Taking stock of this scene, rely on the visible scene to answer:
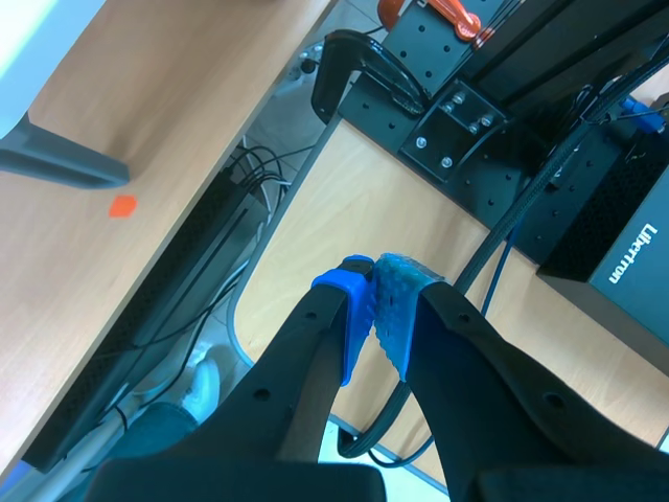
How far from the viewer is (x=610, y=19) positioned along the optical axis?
20.6 centimetres

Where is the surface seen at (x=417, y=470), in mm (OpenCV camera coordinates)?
(83, 219, 425)

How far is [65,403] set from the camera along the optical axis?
1.721 feet

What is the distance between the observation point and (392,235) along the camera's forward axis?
402mm

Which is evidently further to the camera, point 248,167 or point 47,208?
point 248,167

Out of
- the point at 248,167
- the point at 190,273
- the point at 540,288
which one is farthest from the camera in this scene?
the point at 248,167

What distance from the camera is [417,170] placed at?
39.1 centimetres

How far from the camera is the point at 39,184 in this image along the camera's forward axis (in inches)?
14.88

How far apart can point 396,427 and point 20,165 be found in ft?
1.252

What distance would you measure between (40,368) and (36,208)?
0.153 meters

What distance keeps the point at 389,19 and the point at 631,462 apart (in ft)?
1.531

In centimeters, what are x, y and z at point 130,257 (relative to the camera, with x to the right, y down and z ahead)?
(-19.9, -0.2, 39.2)

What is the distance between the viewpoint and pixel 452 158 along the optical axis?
0.377 m

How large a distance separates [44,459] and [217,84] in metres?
0.530

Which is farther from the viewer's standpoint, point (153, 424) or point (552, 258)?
point (153, 424)

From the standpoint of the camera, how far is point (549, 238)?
41.0 cm

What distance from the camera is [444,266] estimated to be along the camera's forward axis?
40.9cm

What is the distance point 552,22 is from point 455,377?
23.3 cm

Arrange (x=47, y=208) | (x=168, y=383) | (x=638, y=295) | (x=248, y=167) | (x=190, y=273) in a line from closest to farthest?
(x=638, y=295) → (x=47, y=208) → (x=190, y=273) → (x=248, y=167) → (x=168, y=383)

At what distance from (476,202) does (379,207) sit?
0.306 feet

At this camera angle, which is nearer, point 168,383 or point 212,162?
point 212,162

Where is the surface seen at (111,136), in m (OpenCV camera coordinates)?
(-0.211, -0.115, 0.381)

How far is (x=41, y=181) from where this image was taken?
1.239 feet
